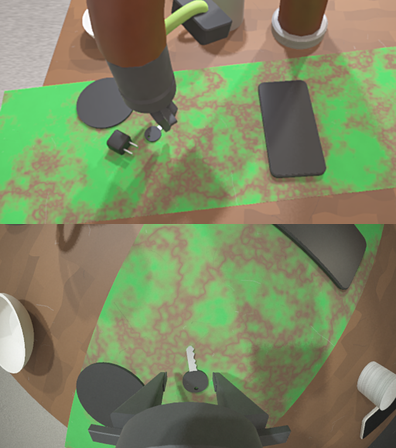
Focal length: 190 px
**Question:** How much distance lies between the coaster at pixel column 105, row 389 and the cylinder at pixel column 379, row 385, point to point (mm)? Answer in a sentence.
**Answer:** Between the coaster at pixel column 105, row 389 and the cylinder at pixel column 379, row 385, the distance is 319 millimetres.

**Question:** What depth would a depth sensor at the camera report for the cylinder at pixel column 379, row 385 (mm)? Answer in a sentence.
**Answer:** The camera is separated from the cylinder at pixel column 379, row 385 by 150 millimetres.

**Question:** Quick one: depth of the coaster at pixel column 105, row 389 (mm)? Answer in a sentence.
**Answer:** The camera is separated from the coaster at pixel column 105, row 389 by 177 millimetres.

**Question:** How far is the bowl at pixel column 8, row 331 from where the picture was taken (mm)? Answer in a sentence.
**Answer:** Along the camera's viewing axis, the bowl at pixel column 8, row 331 is 153 millimetres out.

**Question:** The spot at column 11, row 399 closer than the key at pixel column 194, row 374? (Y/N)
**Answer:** N

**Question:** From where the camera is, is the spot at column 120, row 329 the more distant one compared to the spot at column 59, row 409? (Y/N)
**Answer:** N

